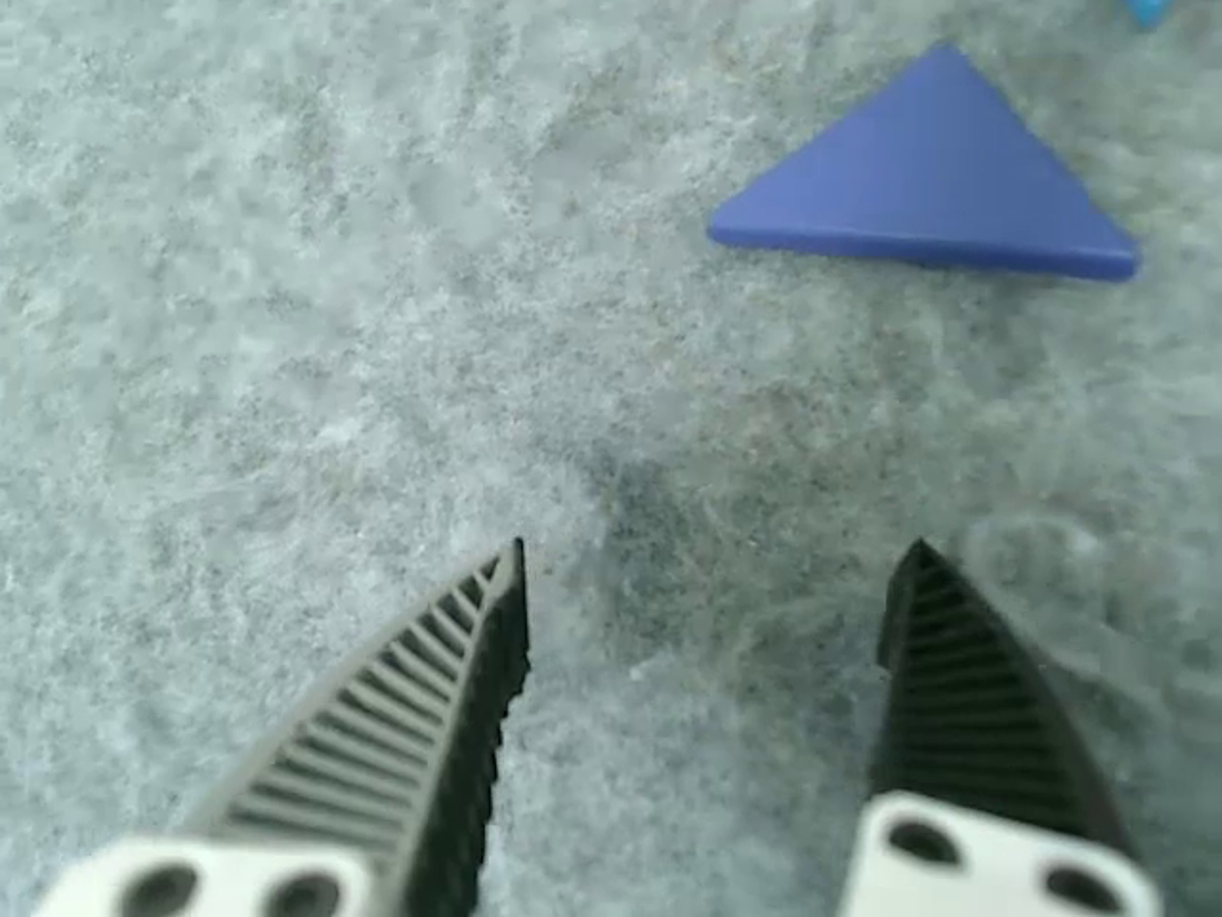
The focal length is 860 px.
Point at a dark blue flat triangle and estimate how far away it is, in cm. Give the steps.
Position in the image: (925, 172)
Endpoints: (922, 263), (945, 45)
Size in pixels = sqrt((945 - 922)^2 + (263 - 45)^2) = 219 px
Actual size: about 3.3 cm
Depth = focal length * actual size / size in pixels = 860 * 3.3 / 219 = 13.0 cm
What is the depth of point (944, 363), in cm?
13.2
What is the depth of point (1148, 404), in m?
0.12
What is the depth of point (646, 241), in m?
0.15
